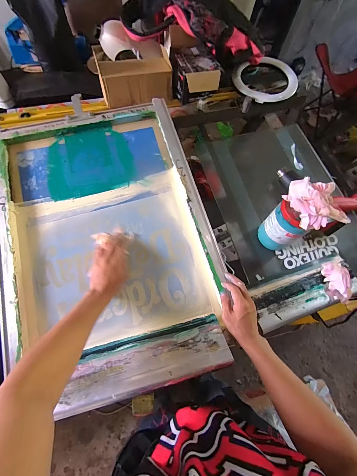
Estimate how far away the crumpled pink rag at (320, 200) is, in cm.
47.8
